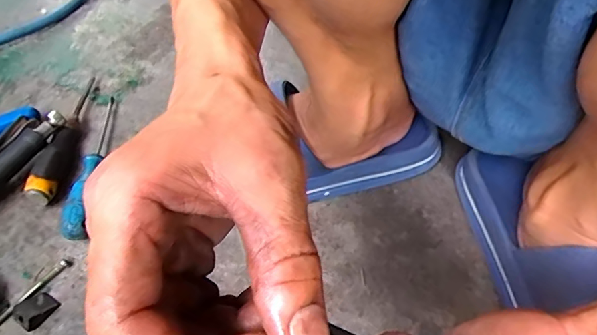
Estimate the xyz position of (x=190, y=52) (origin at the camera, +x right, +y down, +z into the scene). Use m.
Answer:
(-0.050, -0.053, 0.207)

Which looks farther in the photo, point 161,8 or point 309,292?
point 161,8

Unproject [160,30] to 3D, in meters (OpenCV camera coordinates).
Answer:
(-0.197, -0.196, 0.638)

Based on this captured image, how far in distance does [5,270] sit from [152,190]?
0.34m

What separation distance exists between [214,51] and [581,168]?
0.738ft

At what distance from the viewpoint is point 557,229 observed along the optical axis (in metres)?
0.30

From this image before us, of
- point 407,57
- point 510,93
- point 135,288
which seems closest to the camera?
point 135,288

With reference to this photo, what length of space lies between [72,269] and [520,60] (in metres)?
0.38

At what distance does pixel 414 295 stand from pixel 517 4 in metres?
0.23

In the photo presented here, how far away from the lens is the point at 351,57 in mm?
310

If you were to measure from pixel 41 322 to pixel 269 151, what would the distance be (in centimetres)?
31.5

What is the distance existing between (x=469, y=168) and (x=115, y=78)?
1.414 ft

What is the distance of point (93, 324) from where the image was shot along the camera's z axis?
0.12m

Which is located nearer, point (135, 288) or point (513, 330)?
point (135, 288)

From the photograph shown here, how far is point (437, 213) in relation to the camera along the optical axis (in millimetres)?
426

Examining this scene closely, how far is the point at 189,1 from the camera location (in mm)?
226

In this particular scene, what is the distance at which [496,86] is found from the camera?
0.27 metres

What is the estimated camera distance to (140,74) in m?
0.57

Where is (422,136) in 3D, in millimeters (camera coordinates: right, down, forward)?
(120, -30, 456)

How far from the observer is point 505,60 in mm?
248

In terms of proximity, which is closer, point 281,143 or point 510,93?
point 281,143

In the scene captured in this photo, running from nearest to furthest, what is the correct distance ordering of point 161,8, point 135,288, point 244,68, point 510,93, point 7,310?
point 135,288
point 244,68
point 510,93
point 7,310
point 161,8

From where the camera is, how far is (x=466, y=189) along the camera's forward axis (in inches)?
16.53
